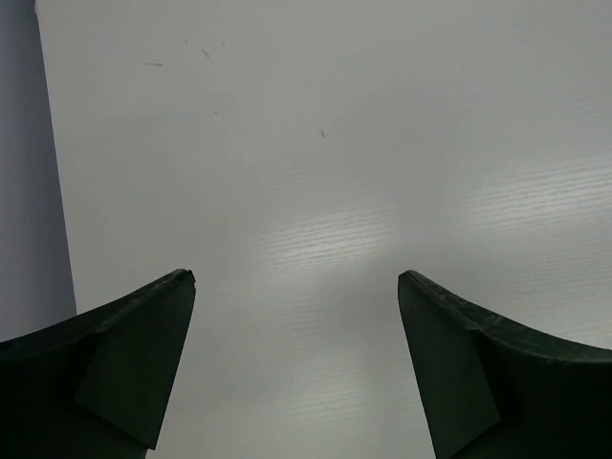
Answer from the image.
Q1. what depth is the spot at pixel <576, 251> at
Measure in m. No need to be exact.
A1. approx. 0.29 m

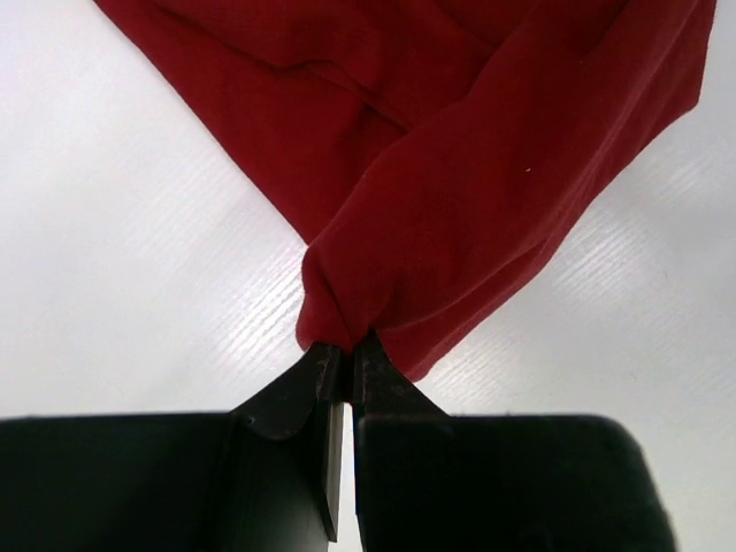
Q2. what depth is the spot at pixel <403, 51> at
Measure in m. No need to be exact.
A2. approx. 0.22 m

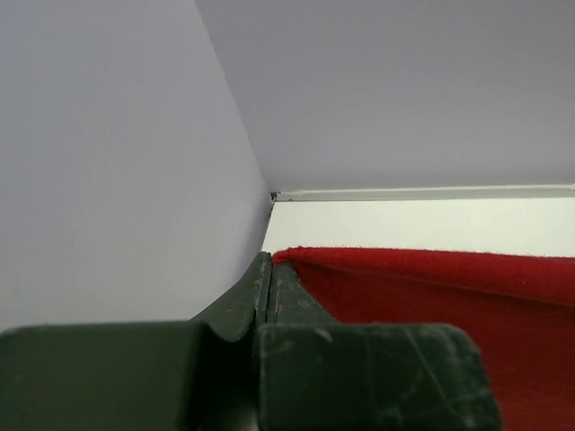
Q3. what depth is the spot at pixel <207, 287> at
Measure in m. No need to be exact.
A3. approx. 0.58 m

